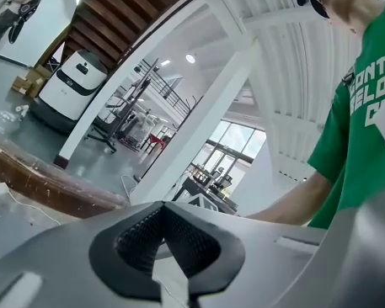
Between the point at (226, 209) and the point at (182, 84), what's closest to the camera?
the point at (226, 209)
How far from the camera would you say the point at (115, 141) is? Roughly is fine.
about 2.7 m
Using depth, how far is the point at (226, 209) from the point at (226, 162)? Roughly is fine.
about 5.0 m
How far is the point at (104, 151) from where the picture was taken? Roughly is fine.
about 1.8 m
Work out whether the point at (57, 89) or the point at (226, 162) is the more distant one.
the point at (226, 162)
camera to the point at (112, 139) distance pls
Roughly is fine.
about 2.8 m
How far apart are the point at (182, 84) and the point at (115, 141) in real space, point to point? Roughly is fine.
about 5.0 m
